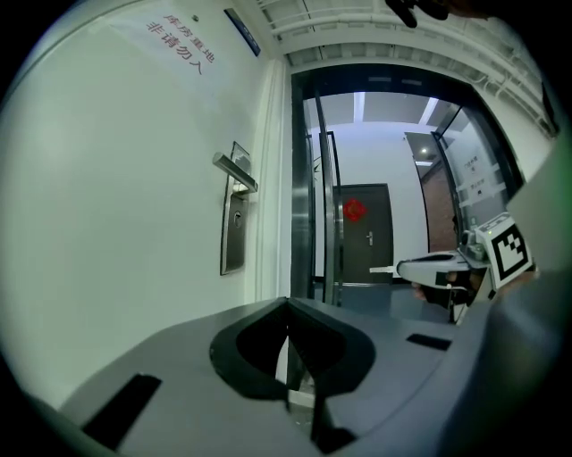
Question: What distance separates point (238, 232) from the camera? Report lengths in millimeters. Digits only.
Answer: 313

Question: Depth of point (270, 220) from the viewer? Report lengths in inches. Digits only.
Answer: 15.8

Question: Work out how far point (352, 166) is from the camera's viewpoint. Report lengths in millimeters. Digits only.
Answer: 3125

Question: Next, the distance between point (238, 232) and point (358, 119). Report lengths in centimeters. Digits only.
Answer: 504.0

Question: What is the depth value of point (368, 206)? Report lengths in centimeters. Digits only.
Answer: 290.1

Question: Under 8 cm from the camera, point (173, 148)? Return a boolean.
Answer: False

